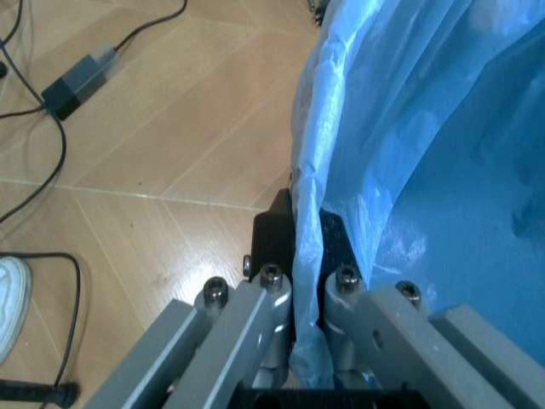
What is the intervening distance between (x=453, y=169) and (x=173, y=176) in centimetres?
54.2

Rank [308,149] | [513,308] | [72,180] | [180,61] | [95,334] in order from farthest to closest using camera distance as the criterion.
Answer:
1. [180,61]
2. [72,180]
3. [95,334]
4. [513,308]
5. [308,149]

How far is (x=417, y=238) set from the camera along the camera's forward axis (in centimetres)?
22.3

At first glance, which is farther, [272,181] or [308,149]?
[272,181]

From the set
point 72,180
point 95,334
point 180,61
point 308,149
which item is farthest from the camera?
point 180,61

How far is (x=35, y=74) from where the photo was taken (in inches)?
25.29

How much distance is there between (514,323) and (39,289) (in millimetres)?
707

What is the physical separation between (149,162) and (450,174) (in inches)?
22.93

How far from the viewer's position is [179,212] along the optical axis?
0.60 metres

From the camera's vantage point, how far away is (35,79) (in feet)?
2.10

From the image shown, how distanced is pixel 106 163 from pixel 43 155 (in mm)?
134

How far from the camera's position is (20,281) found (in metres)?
0.51

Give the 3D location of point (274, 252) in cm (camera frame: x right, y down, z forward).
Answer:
(0.1, 1.3, 10.0)

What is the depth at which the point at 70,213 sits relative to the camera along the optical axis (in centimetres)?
57.0

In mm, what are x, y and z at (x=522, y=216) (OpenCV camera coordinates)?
(173, 6, 190)

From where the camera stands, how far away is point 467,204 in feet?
0.68

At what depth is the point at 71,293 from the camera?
1.749 feet

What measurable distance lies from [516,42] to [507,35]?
13 mm

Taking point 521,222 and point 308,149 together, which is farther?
point 521,222

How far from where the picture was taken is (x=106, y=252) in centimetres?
55.9

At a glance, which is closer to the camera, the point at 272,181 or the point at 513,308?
the point at 513,308

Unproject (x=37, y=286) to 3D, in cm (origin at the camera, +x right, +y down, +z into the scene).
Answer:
(-45.6, 12.0, 52.9)

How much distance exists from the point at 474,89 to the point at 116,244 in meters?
0.61
